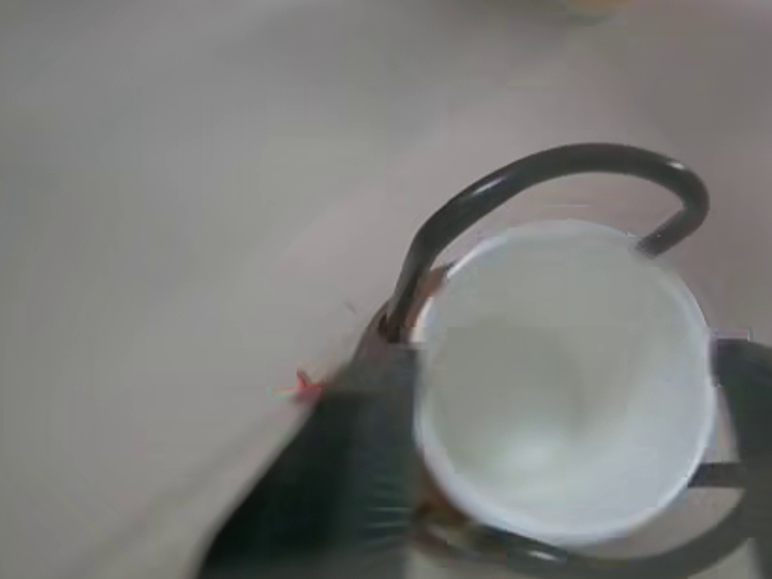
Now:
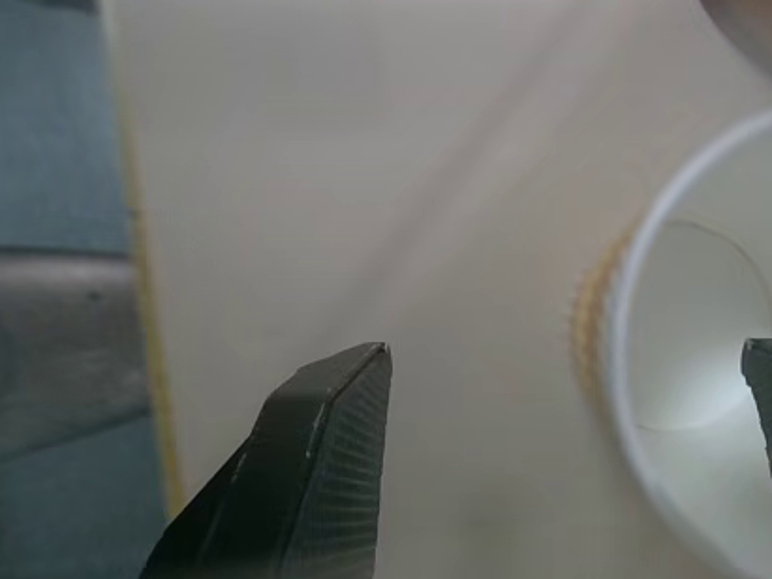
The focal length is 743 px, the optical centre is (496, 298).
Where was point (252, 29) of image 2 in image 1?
[4, 432]
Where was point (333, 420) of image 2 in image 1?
on the gripper
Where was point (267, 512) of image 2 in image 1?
on the gripper
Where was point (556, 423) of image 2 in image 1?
out of view
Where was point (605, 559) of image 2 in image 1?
out of view
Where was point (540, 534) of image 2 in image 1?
out of view
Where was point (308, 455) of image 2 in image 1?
on the gripper
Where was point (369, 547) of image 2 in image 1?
on the gripper
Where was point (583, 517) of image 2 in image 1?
out of view
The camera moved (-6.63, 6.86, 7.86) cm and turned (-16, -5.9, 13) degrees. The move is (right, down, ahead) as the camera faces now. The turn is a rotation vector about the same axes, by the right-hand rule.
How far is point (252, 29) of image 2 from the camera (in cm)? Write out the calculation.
Same point in image 1: (4, 432)
Lens distortion: too large to triangulate
Estimated depth ~ 17.1 cm
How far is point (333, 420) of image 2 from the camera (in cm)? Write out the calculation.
Same point in image 1: it moves with the camera, so can't triangulate
Estimated depth ~ 7.6 cm
